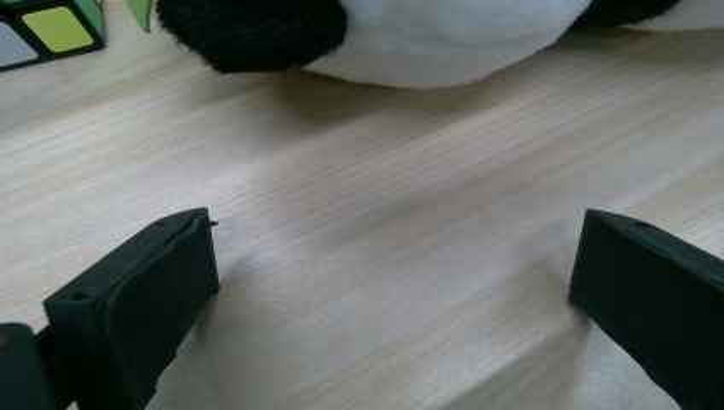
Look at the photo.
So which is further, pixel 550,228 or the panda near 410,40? pixel 550,228
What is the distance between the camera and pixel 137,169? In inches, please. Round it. 4
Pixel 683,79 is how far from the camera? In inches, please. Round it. 5
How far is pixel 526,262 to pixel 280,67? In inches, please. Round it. 3
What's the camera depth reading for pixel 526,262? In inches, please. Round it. 4
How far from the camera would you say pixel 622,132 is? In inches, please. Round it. 5
